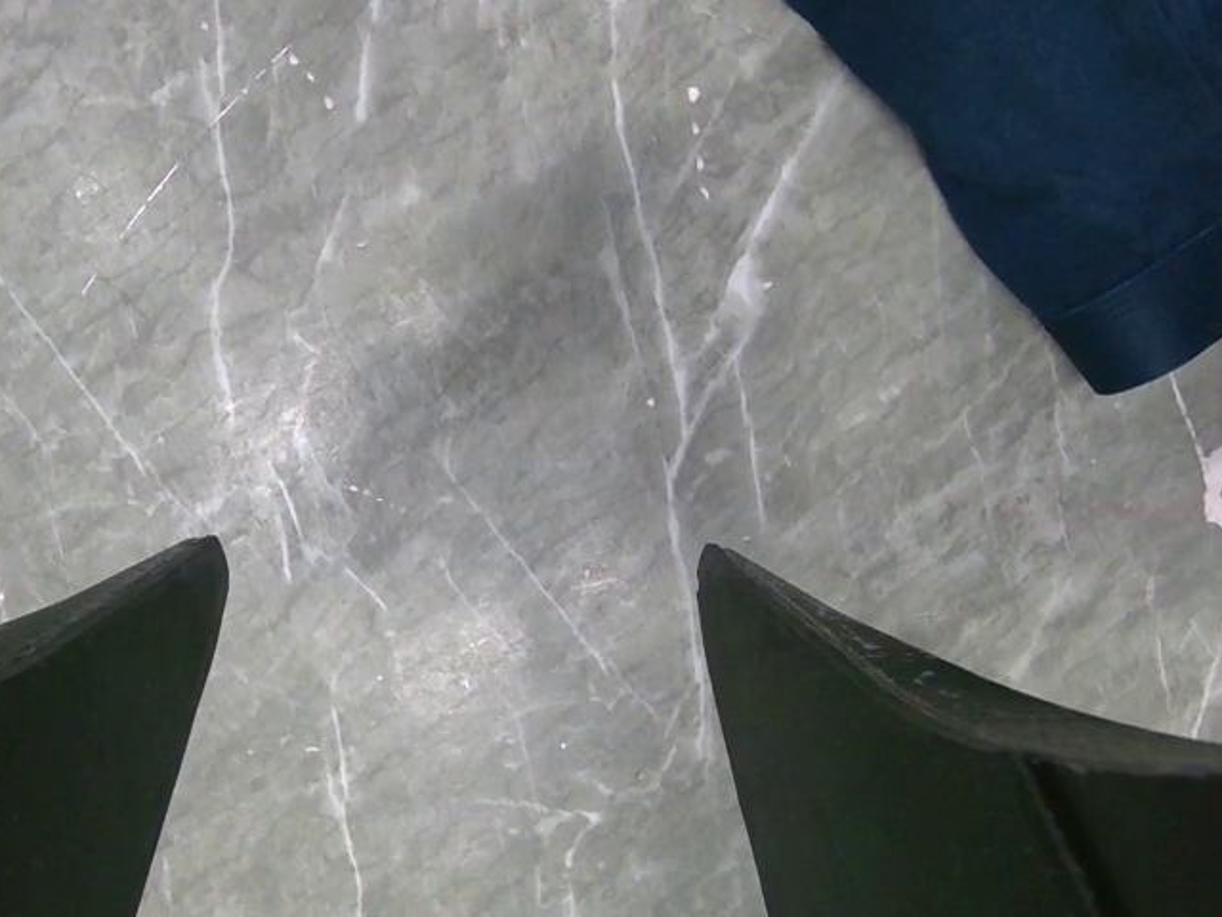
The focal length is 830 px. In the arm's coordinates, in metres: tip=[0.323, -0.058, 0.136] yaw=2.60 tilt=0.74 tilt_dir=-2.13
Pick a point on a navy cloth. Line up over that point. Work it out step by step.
Navy cloth: at (1098, 113)
Spot straight below the gripper: (468, 460)
Offset right in the image: about 0.180 m
Offset up in the image: about 0.106 m
Image right, in the arm's axes = (cos(yaw), sin(yaw)) = (cos(2.60), sin(2.60)) = (-0.857, 0.516)
Image up, in the arm's axes = (-sin(yaw), cos(yaw)) = (-0.516, -0.857)
Move = offset right * image right + offset up * image up = 0.180 * (-0.857, 0.516) + 0.106 * (-0.516, -0.857) = (-0.209, 0.002) m
Target = tip + move = (0.323, -0.058) + (-0.209, 0.002) = (0.114, -0.056) m
Distance to move = sqrt((-0.209)^2 + 0.002^2) = 0.209 m
Lined up before moving (within 0.02 m)? 0.209 >= 0.02, so no
